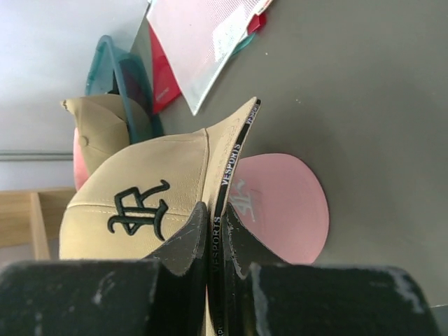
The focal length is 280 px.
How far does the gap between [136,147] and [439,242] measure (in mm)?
269

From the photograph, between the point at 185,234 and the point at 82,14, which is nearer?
the point at 185,234

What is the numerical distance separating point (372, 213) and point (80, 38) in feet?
2.337

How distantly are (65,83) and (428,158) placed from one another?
32.43 inches

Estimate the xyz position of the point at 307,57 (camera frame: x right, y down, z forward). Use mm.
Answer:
(96, -129, 313)

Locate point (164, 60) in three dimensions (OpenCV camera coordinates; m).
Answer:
(-0.121, -0.226, 0.561)

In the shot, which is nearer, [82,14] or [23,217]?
[82,14]

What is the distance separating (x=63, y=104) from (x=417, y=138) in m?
0.531

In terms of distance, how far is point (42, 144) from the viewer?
91.3cm

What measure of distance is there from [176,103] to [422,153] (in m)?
0.422

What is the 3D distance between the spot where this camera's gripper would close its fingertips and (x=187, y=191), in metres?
0.054

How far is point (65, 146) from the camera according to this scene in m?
0.967

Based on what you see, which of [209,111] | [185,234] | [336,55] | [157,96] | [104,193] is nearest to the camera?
[185,234]

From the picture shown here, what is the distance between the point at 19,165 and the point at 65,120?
0.744 ft

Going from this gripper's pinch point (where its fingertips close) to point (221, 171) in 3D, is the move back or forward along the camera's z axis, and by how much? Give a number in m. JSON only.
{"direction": "back", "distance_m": 0.025}

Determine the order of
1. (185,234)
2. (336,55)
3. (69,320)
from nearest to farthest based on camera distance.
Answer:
(69,320) → (185,234) → (336,55)

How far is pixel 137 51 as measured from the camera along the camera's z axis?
0.682m

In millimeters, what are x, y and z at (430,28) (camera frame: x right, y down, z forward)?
(171, -118, 225)

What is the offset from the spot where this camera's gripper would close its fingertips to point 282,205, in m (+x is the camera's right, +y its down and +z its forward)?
(0.073, 0.022, 0.175)

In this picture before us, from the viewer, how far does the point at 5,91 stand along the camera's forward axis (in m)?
0.696

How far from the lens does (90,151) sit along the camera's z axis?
0.429m

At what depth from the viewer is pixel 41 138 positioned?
889mm

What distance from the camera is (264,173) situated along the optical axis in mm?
353

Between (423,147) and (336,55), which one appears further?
(336,55)

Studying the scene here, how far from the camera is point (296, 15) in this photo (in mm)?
323

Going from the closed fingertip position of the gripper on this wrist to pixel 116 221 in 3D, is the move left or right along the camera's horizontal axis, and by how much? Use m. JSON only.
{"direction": "left", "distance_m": 0.071}

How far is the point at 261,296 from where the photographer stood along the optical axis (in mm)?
32
